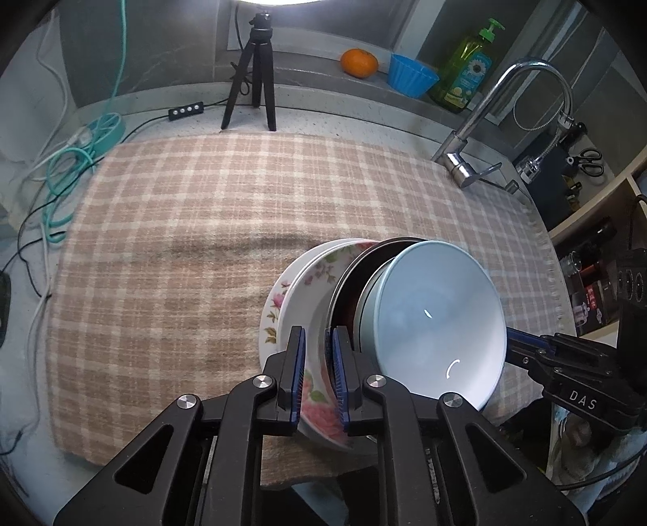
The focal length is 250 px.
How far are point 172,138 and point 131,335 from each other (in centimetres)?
28.0

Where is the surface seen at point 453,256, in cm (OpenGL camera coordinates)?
(8.6, 0.8, -14.2)

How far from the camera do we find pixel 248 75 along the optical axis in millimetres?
316

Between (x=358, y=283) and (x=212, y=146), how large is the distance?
0.29 m

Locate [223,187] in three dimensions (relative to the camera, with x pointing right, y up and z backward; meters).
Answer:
(-0.112, 0.096, -0.266)

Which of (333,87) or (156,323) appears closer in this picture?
(156,323)

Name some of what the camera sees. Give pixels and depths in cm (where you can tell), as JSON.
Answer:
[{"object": "green soap bottle", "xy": [465, 69]}, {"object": "chrome faucet", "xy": [474, 120], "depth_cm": 29.9}, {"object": "checked cloth", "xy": [182, 243], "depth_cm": 22.5}, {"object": "blue cup", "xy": [412, 79], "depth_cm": 36.1}, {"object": "black tripod", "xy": [254, 73], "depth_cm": 30.8}, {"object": "light blue bowl", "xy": [436, 324], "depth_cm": 13.8}]

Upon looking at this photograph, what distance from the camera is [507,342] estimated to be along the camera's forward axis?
0.448 ft

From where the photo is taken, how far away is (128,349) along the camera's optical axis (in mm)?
175

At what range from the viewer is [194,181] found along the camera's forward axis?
261 millimetres

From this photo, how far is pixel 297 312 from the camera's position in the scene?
18.1 centimetres

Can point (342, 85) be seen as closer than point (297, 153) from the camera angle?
No

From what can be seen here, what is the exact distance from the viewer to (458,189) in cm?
38.6

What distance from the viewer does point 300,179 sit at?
0.976ft

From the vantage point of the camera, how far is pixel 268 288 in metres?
0.23

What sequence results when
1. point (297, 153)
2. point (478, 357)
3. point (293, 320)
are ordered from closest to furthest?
point (478, 357) < point (293, 320) < point (297, 153)

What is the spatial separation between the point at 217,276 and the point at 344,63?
0.45 meters

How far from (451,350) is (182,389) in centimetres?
21.6
